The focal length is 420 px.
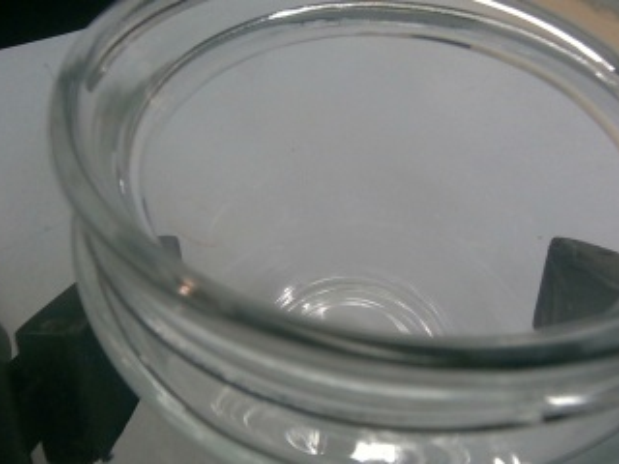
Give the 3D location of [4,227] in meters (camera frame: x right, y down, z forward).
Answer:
(-0.168, -0.003, 0.236)

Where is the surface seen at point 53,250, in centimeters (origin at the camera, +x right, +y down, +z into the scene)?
(-13.5, 1.0, 22.5)

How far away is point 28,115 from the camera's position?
1.003 feet

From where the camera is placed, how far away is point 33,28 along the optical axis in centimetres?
39.8

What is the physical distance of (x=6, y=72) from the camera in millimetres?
345

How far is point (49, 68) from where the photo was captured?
1.140ft

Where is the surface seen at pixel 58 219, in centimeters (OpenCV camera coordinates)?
(-14.0, -0.7, 23.9)

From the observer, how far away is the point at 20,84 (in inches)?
13.14

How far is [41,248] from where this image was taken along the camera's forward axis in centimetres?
22.6

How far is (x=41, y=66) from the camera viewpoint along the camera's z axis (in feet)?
1.150

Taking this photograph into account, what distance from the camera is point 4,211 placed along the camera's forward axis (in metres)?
0.244

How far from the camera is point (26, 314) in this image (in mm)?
200
